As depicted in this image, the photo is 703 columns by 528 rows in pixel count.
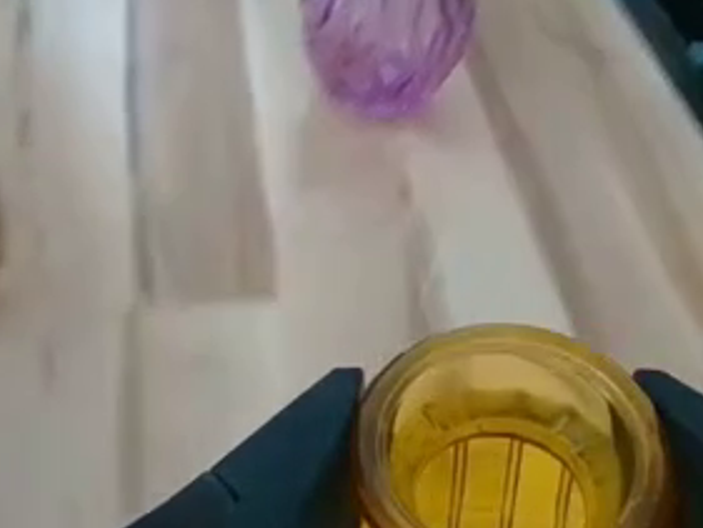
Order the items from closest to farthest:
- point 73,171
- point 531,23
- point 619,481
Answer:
point 619,481
point 73,171
point 531,23

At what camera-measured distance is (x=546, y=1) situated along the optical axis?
15.04 inches

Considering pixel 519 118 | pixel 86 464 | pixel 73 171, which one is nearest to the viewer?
pixel 86 464

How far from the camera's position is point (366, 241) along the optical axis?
26.2 centimetres

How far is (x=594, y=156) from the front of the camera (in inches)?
12.14

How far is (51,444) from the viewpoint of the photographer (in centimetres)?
20.3

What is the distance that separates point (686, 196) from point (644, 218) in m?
0.03

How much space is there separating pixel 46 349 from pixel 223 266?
0.05 m

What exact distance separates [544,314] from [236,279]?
9.5cm

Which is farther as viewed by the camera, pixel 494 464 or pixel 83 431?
pixel 83 431

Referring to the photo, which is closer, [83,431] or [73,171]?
[83,431]

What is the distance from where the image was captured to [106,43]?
12.26 inches

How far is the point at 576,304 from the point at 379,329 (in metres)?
0.07

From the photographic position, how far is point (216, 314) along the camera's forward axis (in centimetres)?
23.5

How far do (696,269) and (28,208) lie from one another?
0.718ft

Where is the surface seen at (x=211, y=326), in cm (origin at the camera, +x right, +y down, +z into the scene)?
(-3.9, 1.8, 23.2)

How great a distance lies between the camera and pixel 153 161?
10.76 inches

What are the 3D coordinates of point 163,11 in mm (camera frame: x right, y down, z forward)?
(-73, -100, 330)

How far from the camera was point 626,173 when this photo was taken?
304mm

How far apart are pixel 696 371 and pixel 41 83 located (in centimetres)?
23.9

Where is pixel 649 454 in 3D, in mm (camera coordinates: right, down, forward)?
(34, 22, 90)

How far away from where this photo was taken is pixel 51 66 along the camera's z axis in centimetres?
29.8

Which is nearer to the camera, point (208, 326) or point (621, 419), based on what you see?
point (621, 419)
